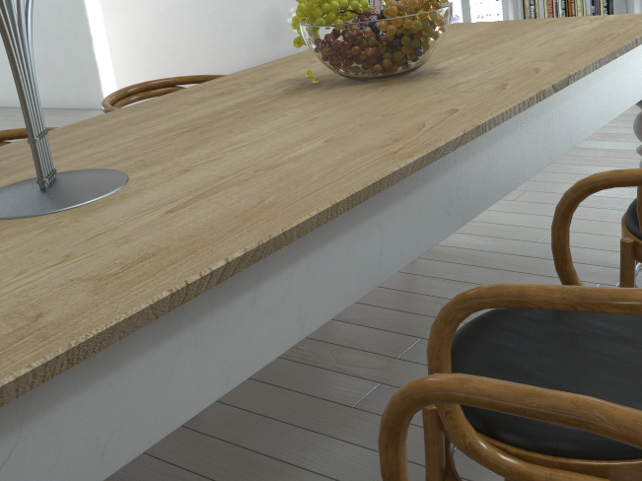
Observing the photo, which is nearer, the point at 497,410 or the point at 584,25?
the point at 497,410

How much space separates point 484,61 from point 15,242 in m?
1.28

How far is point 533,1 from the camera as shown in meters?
9.16

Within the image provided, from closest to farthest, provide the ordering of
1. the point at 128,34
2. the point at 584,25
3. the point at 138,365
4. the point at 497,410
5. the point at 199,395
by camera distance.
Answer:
the point at 497,410 < the point at 138,365 < the point at 199,395 < the point at 584,25 < the point at 128,34

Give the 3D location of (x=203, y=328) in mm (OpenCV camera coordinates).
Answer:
(-145, 108, 1084)

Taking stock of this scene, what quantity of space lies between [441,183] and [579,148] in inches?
111

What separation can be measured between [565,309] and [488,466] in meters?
0.28

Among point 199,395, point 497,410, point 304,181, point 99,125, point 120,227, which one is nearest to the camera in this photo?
point 497,410

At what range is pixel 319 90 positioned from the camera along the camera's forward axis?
203 centimetres

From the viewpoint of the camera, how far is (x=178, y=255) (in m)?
1.08

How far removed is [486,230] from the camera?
10.8 ft

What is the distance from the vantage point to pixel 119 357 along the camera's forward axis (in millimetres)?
981

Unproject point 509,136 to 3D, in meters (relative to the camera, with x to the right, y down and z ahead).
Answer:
(0.37, -0.20, 1.71)

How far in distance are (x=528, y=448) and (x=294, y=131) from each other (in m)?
0.73

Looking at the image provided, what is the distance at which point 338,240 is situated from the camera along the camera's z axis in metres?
1.29

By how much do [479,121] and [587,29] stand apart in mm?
1004

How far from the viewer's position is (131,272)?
105 cm

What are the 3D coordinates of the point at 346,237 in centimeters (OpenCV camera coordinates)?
(4, -1, 131)

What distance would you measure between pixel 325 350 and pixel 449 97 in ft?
3.34

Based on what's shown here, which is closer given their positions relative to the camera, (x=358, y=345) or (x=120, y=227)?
(x=120, y=227)

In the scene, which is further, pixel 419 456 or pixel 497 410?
pixel 419 456

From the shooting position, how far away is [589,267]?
285 cm

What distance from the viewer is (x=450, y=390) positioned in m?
0.92
